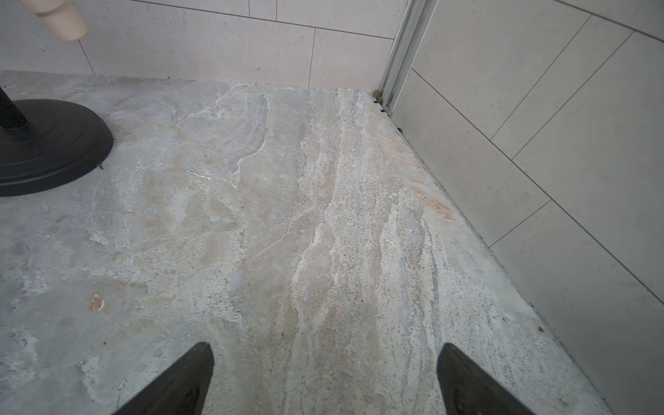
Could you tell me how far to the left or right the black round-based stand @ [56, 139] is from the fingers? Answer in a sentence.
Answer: With respect to the gripper tips, the lateral displacement of the black round-based stand @ [56, 139] is 232 mm to the left.
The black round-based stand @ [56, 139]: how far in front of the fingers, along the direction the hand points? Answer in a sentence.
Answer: Ignoring sideways offset, the black round-based stand @ [56, 139] is ahead of the fingertips along the tool axis by 159 mm.
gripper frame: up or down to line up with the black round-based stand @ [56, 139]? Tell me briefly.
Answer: The gripper should go up.
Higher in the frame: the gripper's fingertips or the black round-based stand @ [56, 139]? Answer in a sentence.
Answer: The black round-based stand @ [56, 139] is higher in the frame.
